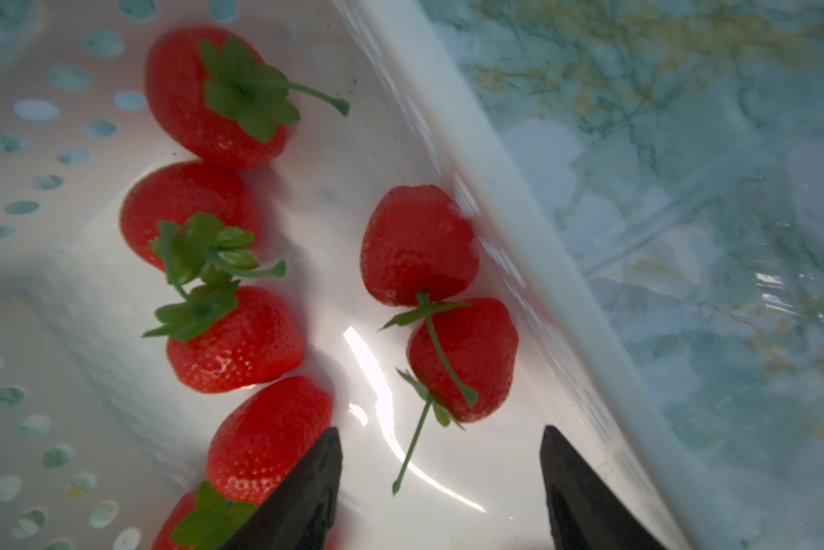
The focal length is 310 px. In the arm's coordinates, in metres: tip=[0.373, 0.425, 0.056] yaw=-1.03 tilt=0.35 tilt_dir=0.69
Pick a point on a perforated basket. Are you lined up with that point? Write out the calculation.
Perforated basket: pixel (93, 438)
Spot straight below the gripper: (433, 421)
Gap right in the picture ≈ -0.163 m
Gap up in the picture ≈ -0.032 m
Picture right, in the arm's axes = (cos(yaw), sin(yaw)) = (cos(-1.03), sin(-1.03)) = (0.515, -0.857)
Picture up, in the arm's axes = (-sin(yaw), cos(yaw)) = (0.857, 0.515)
Move = gap right · picture right + gap up · picture up = -0.163 · (0.515, -0.857) + (-0.032) · (0.857, 0.515) = (-0.111, 0.123) m
Target = tip + move = (0.373, 0.425) + (-0.111, 0.123) = (0.262, 0.548) m
Length of the move = √((-0.111)² + 0.123²) = 0.166 m
Lined up (within 0.02 m)? 0.166 ≥ 0.02, so no
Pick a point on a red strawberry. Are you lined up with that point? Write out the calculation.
Red strawberry: pixel (276, 425)
Spot straight below the gripper: (433, 421)
Gap right in the picture ≈ -0.060 m
Gap up in the picture ≈ -0.008 m
Picture right, in the arm's axes = (cos(yaw), sin(yaw)) = (cos(-1.03), sin(-1.03)) = (0.515, -0.857)
Picture up, in the arm's axes = (-sin(yaw), cos(yaw)) = (0.857, 0.515)
Move = gap right · picture right + gap up · picture up = -0.060 · (0.515, -0.857) + (-0.008) · (0.857, 0.515) = (-0.038, 0.047) m
Target = tip + move = (0.373, 0.425) + (-0.038, 0.047) = (0.335, 0.472) m
Length of the move = √((-0.038)² + 0.047²) = 0.060 m
Lined up (within 0.02 m)? 0.060 ≥ 0.02, so no
